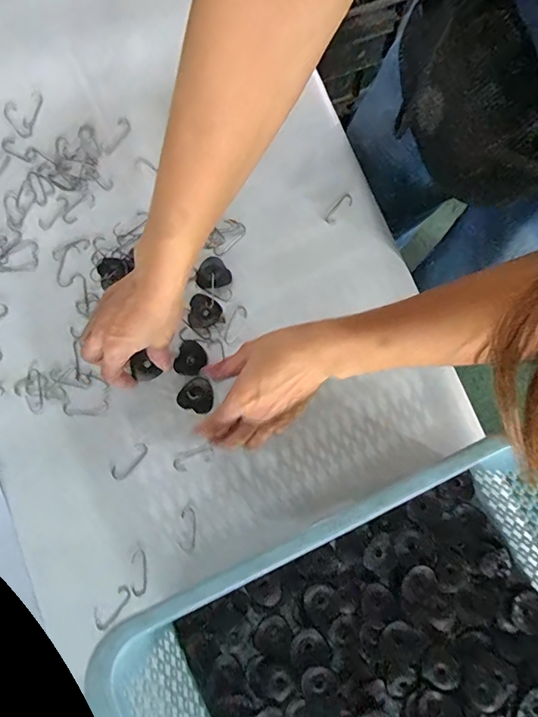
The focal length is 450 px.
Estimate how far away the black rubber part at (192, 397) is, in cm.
46.0
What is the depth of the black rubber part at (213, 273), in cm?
48.0
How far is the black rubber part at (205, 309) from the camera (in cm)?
47.0
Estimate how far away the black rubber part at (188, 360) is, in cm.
46.6
